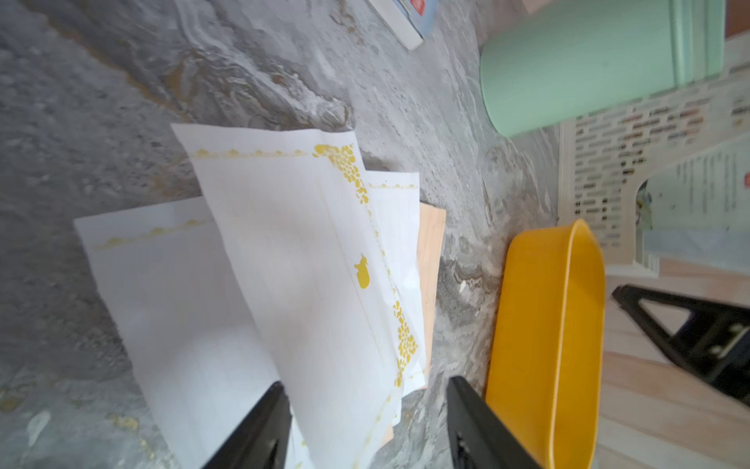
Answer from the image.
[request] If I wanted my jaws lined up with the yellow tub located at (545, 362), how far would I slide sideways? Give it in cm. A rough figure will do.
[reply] 15 cm right
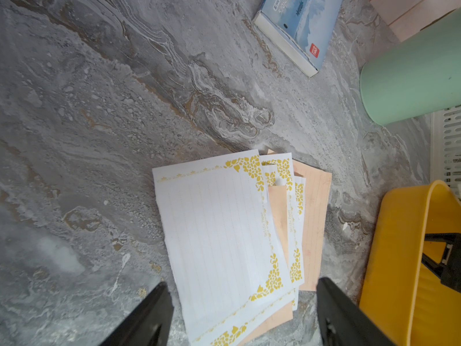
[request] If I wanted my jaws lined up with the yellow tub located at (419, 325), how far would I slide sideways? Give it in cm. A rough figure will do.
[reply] 28 cm right
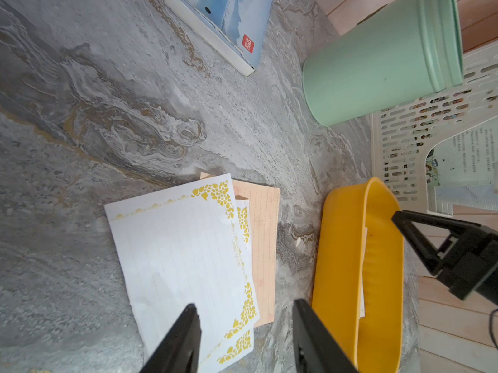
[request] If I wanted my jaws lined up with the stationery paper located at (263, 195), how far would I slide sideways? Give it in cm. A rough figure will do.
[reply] 2 cm right
